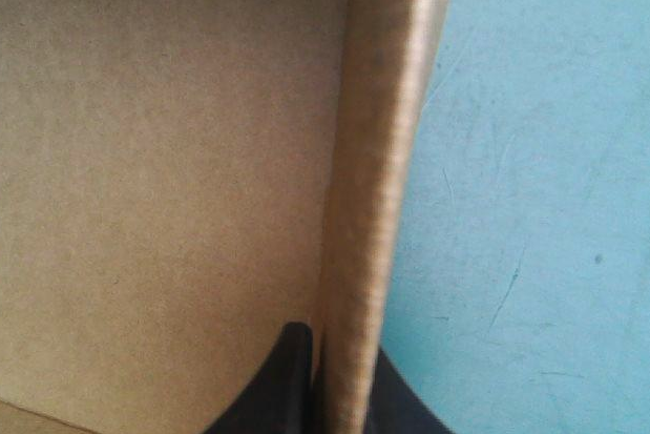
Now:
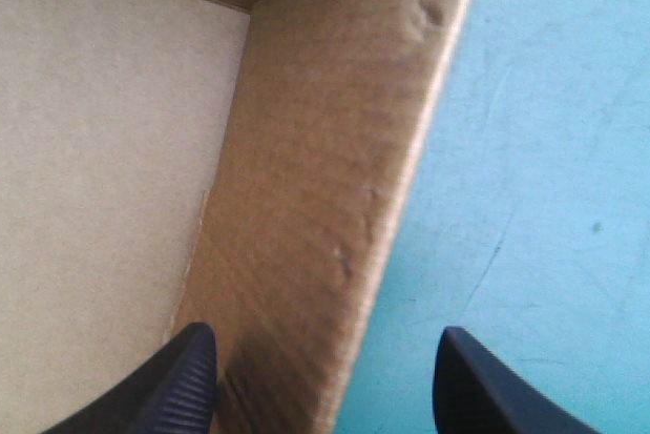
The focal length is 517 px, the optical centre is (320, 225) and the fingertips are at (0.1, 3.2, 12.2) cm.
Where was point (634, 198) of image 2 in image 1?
[628, 234]
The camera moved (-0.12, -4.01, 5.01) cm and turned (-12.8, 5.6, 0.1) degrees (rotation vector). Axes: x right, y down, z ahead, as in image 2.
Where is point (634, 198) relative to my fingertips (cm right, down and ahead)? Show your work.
Same point in image 1: (628, 234)
Lens distortion: small
Corrected for the turn = (628, 234) rotated by (12.8, -5.6, -0.1) degrees = (568, 119)
Disparity in y = 119 - 198 = -79 px
Pixels from centre = 119 - 225 = -106 px
Depth = (focal length × move down - pixels from centre × move ahead) / disparity = (517 × (-4.01) - (-106) × 5.01) / (-79) = (-2073.17 - (-531.06)) / (-79) = -1542.11 / (-79) = 19.5 cm
Right of the camera = (x - centre x) × depth / focal length = (634 - 320) × 19.5 / 517 = 11.8 cm
Down from the camera = (y - centre y) × depth / focal length = (198 - 225) × 19.5 / 517 = -1.0 cm
Offset = (right, down, depth) - fingertips = (11.8, -1.0, 19.5) - (0.1, 3.2, 12.2) = (11.7, -4.2, 7.3) cm
If I closed now, would that point be between the fingertips? no
